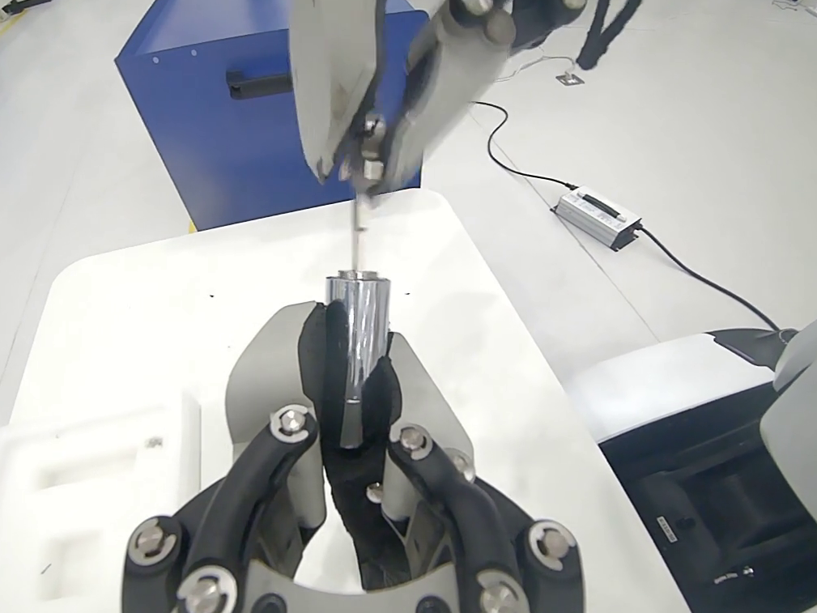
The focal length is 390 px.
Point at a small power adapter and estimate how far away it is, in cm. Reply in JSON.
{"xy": [605, 219], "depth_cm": 129.8}
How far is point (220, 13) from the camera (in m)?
0.568
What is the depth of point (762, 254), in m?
1.253
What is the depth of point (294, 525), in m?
0.089
